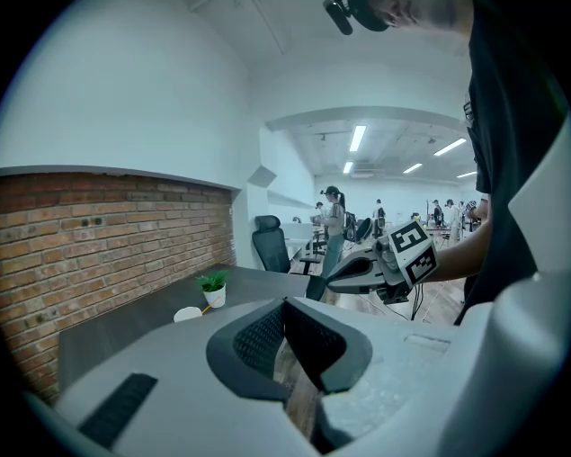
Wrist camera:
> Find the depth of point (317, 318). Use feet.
0.2
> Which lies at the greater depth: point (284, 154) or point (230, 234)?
point (284, 154)
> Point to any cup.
(189, 315)
